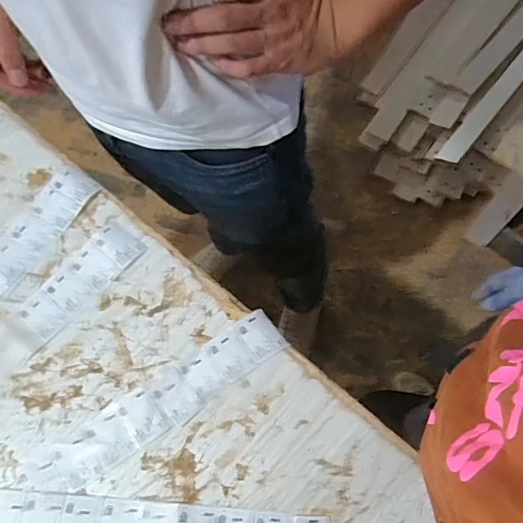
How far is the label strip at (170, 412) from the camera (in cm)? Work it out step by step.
Edge pixels: (35, 488), (276, 328)
True size: about 34.0 cm
Size in the image = sqrt((276 - 35)^2 + (488 - 328)^2) = 289 px
Focal length: about 470 px
Depth = focal length * true size / size in the image = 470 * 34.0 / 289 = 55.3 cm
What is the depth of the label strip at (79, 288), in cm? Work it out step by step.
Edge pixels: (29, 332), (132, 231)
True size: about 18.1 cm
Size in the image = sqrt((132 - 29)^2 + (332 - 231)^2) = 144 px
Depth = focal length * true size / size in the image = 470 * 18.1 / 144 = 59.1 cm
